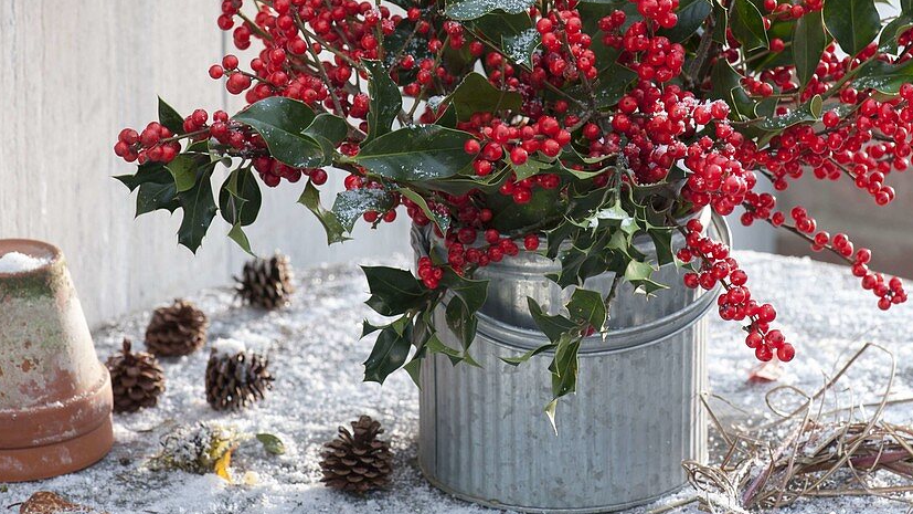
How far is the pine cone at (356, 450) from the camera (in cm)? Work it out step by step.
Edge pixels: (362, 414), (362, 496)
Real size ≈ 5.3 cm
Size in the image = 496 − 414 = 82 px
Focal length ≈ 3130 px
Depth = focal length × real size / size in the image = 3130 × 5.3 / 82 = 202.3 cm
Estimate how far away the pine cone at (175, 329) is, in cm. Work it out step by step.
Edge pixels: (145, 329), (207, 329)
Real size ≈ 4.4 cm
Size in the image = 207 − 145 = 62 px
Depth = focal length × real size / size in the image = 3130 × 4.4 / 62 = 222.1 cm
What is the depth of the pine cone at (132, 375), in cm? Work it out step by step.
Edge pixels: (126, 338), (126, 413)
Real size ≈ 5.2 cm
Size in the image = 413 − 338 = 75 px
Depth = focal length × real size / size in the image = 3130 × 5.2 / 75 = 217.0 cm
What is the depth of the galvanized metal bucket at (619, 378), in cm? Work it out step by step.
Edge pixels: (416, 384), (706, 384)
Real size ≈ 18.5 cm
Size in the image = 706 − 416 = 290 px
Depth = focal length × real size / size in the image = 3130 × 18.5 / 290 = 199.7 cm
